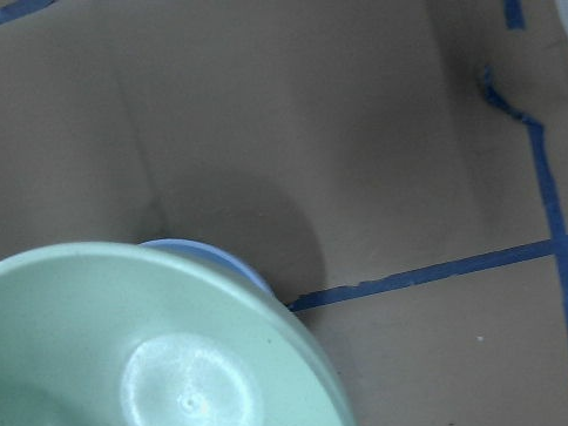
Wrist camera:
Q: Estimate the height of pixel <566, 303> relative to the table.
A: 0.0 inches
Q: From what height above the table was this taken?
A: 14.1 inches
